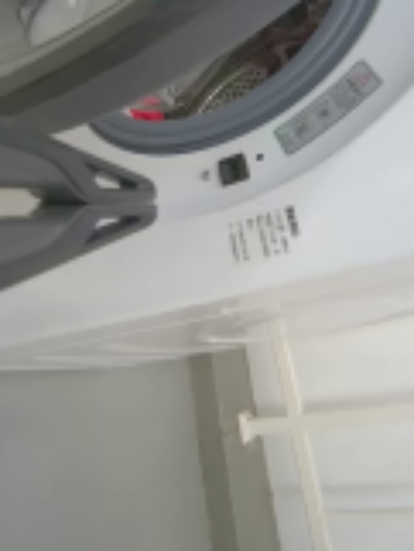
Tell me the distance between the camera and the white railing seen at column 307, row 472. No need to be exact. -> 105 cm
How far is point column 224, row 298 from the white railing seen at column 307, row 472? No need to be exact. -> 94 cm
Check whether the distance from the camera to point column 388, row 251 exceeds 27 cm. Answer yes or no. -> no
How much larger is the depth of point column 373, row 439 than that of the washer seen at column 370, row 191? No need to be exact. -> 84 cm
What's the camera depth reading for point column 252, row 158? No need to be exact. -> 29 cm
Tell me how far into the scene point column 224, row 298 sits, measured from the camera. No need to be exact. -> 26 cm
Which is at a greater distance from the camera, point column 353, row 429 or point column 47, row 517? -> point column 353, row 429
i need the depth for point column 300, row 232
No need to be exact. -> 24 cm
